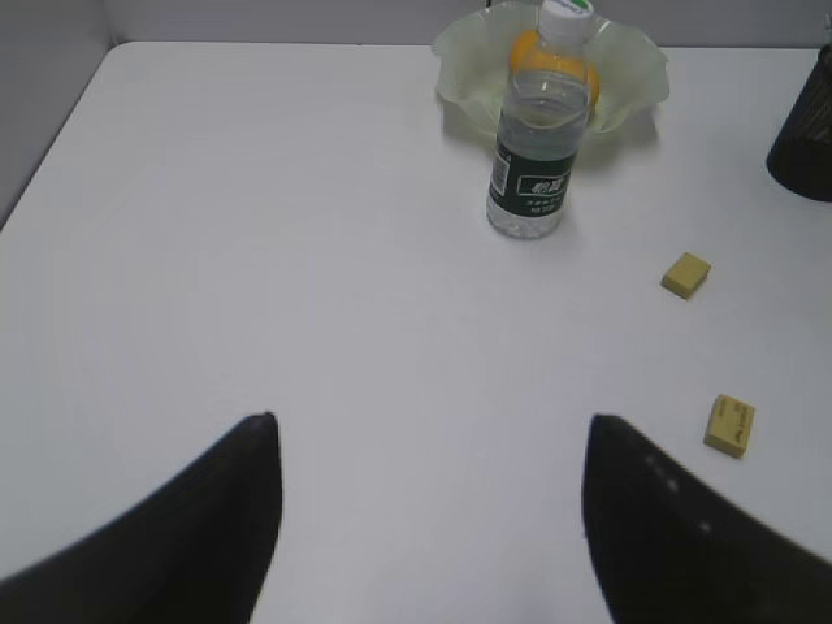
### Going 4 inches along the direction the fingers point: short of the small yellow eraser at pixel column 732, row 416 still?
Yes.

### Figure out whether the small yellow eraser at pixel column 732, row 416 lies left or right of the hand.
Right.

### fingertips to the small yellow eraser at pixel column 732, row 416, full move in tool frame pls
7.3 inches right, 5.4 inches down and 9.2 inches forward.

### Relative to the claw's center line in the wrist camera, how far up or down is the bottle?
1.0 inches up.

